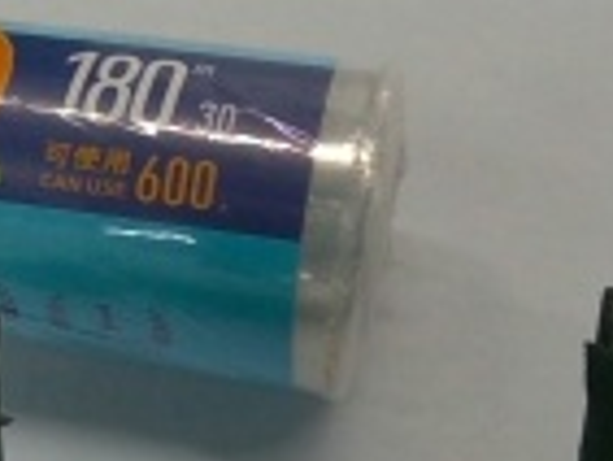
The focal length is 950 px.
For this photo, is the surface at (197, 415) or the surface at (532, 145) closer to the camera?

the surface at (197, 415)

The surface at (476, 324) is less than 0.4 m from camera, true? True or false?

true

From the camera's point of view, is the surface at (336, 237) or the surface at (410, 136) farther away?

the surface at (410, 136)

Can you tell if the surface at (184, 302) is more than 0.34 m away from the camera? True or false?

false

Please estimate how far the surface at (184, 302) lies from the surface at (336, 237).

0.026 m

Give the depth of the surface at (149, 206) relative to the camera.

0.146 m

